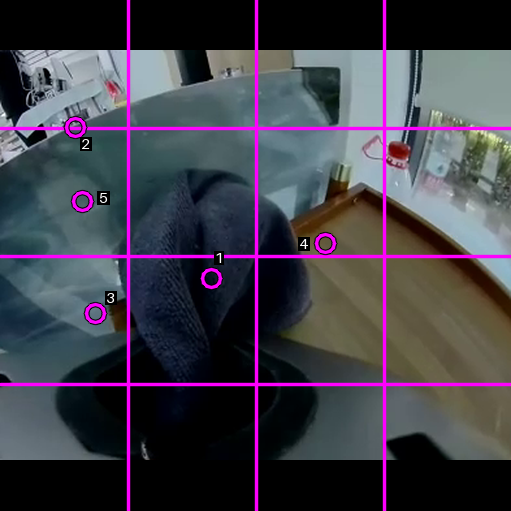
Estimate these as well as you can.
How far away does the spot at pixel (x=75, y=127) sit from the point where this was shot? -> 0.068 m
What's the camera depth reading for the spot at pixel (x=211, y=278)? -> 0.087 m
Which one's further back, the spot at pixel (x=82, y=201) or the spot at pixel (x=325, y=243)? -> the spot at pixel (x=325, y=243)
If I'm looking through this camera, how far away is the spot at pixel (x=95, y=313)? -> 0.160 m
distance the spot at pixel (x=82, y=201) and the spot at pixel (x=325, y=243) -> 0.207 m
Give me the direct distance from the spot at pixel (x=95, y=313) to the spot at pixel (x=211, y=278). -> 0.172 m
